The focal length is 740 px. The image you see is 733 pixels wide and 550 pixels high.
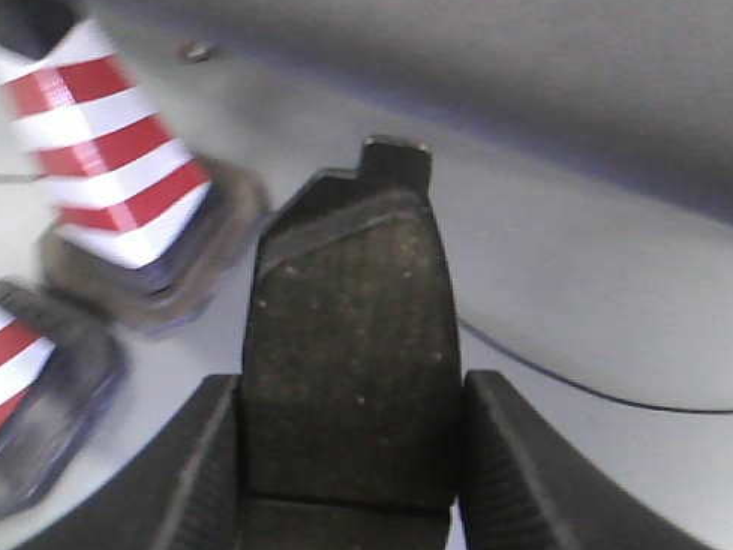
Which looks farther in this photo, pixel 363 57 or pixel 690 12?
pixel 363 57

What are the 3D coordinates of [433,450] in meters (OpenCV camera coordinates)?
(0.011, 0.027, 0.118)

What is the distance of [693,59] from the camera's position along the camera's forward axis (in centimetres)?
49.8

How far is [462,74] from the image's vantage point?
0.538 meters

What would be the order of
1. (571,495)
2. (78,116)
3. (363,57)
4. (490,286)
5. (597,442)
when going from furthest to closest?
(490,286) → (597,442) → (78,116) → (363,57) → (571,495)

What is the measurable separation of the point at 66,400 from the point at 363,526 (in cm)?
97.0

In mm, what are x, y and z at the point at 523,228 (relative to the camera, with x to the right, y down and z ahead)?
(252, -75, 1194)

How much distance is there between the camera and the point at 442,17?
54.9 cm

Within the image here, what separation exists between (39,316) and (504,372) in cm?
66.2

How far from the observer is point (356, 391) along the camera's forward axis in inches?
4.57

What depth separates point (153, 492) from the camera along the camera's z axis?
0.270 feet

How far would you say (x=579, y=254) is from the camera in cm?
115.8

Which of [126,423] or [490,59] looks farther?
[126,423]

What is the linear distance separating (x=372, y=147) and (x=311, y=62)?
454 mm

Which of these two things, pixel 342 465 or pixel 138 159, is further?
pixel 138 159

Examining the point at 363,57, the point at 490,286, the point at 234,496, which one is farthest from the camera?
the point at 490,286

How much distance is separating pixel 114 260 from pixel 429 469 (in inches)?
37.61

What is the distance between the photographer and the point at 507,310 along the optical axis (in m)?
1.136

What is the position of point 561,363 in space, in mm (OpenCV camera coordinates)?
(282, 128, 1092)

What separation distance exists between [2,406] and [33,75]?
0.406 metres

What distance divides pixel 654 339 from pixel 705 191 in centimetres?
64.3

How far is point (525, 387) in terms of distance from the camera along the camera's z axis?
1.120m

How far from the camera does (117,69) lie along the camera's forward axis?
932mm
